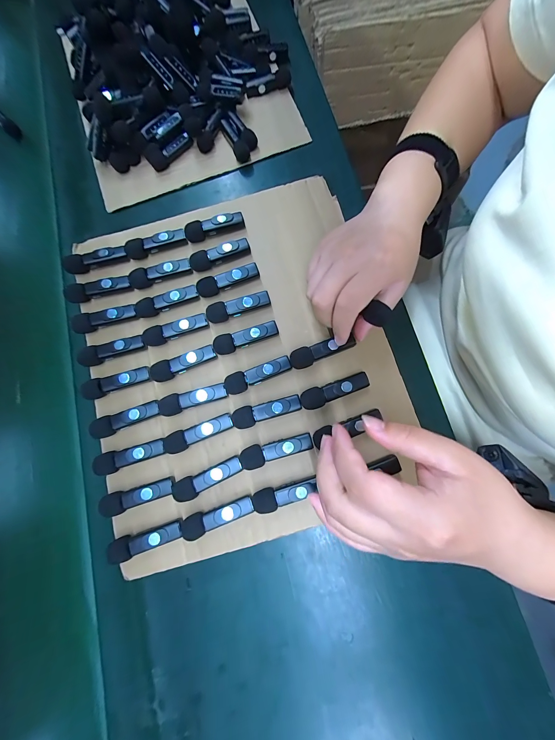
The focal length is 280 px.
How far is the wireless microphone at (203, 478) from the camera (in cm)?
25.6
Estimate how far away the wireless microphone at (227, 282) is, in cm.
29.0
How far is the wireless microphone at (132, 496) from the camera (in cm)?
25.4
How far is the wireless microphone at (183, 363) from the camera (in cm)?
27.6
